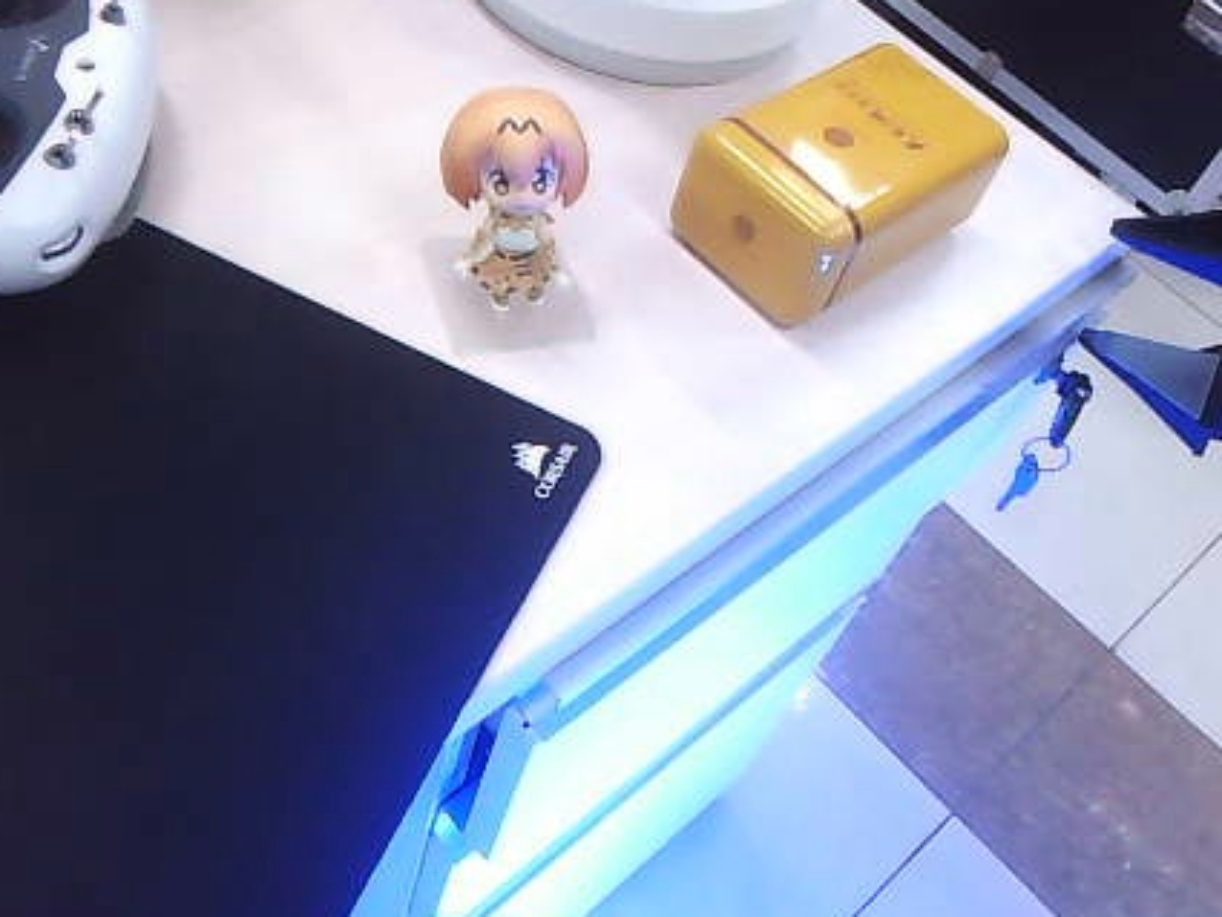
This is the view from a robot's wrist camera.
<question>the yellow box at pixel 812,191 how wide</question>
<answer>8.9 cm.</answer>
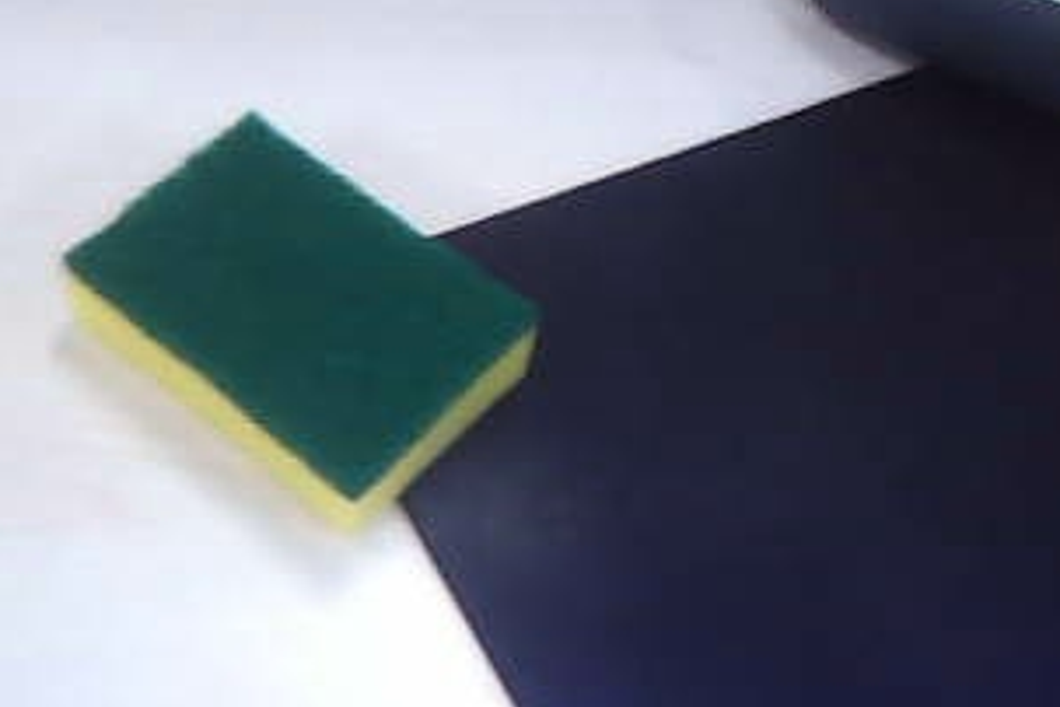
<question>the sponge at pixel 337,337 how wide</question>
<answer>7.2 cm.</answer>
